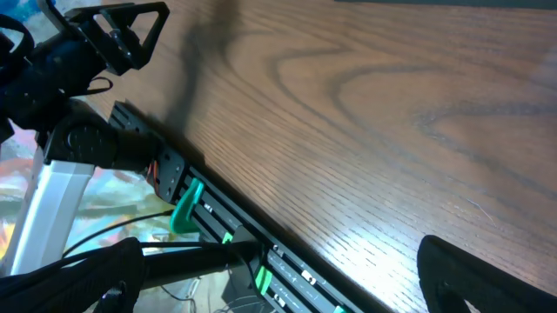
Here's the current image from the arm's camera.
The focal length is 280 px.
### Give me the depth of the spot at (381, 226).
9.8 in.

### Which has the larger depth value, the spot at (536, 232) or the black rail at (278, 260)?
The black rail at (278, 260).

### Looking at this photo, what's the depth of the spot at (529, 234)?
7.5 in.

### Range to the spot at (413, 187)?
9.3 in.

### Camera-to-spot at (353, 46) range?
11.3 in.

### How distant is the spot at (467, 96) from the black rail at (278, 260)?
8.7 in.

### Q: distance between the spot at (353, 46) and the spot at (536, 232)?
8.4 in.

